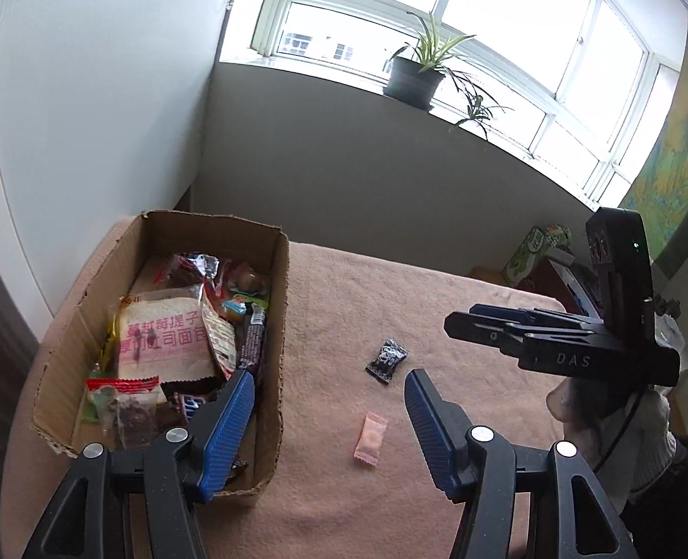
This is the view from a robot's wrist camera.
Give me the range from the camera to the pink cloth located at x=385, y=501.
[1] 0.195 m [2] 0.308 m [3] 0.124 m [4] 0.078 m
[1]
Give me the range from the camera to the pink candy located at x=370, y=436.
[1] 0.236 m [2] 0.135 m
[1]
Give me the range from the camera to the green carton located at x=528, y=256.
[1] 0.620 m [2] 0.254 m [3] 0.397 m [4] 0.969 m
[4]
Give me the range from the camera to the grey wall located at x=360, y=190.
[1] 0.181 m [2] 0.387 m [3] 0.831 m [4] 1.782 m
[3]
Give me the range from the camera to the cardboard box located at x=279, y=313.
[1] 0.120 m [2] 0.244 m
[2]
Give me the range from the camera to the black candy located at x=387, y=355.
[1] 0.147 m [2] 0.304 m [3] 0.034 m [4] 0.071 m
[2]
